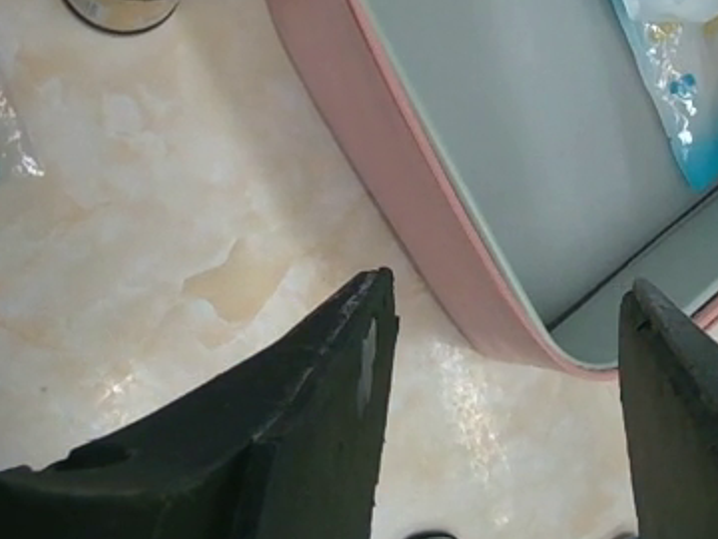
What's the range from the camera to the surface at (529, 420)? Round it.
41 cm.
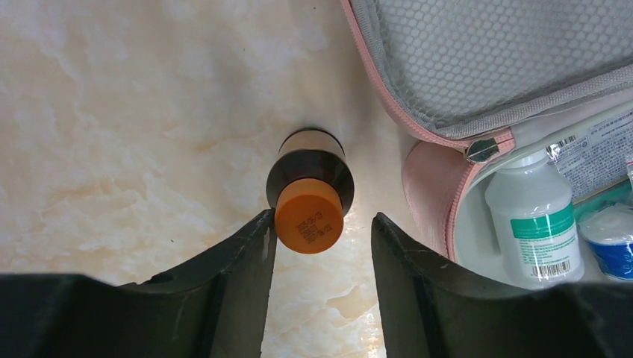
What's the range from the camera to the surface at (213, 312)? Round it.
6 cm.
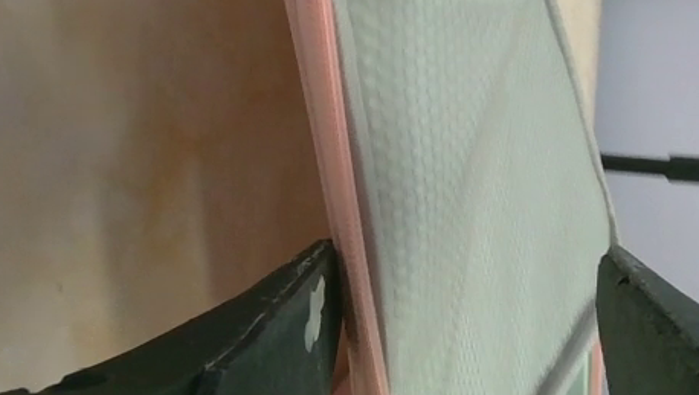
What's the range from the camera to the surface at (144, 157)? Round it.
18 cm.
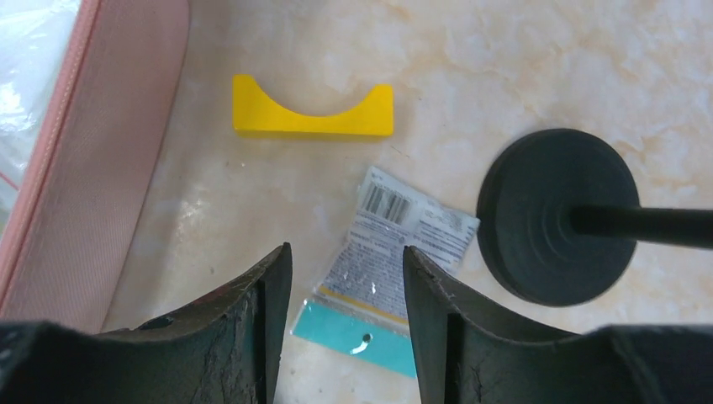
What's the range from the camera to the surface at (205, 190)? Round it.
18 cm.
